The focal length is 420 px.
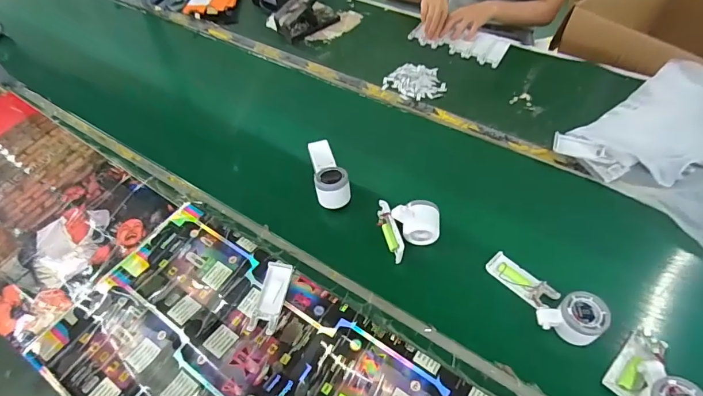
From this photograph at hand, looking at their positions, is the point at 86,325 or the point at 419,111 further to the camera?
the point at 419,111

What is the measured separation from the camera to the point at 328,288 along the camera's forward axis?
0.635 meters

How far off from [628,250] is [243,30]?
1024 millimetres

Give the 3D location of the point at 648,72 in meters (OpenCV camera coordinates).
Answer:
(0.656, -0.278, 0.928)

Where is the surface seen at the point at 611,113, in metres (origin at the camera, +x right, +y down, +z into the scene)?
(0.521, -0.170, 0.841)

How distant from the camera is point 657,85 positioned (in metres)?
0.843

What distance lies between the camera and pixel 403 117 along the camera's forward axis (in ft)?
2.942

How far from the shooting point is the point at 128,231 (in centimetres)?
72.5

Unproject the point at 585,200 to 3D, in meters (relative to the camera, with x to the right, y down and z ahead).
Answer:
(0.426, 0.005, 0.765)

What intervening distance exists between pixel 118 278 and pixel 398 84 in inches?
26.09

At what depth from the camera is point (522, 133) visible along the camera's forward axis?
82.2cm

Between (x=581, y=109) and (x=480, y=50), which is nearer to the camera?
(x=581, y=109)

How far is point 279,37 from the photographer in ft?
3.568

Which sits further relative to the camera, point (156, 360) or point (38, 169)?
point (38, 169)

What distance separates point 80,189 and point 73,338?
29.7cm

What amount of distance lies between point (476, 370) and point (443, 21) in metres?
0.803

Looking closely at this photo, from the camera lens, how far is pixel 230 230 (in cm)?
71.3

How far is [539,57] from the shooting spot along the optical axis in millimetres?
997

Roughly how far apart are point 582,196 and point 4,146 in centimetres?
115.3

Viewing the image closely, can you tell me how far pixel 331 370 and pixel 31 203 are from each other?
0.653 meters

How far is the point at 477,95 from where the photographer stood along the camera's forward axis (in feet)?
2.966

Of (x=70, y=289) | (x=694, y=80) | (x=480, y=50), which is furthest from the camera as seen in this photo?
(x=480, y=50)

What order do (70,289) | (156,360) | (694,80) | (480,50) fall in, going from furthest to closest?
(480,50)
(694,80)
(70,289)
(156,360)
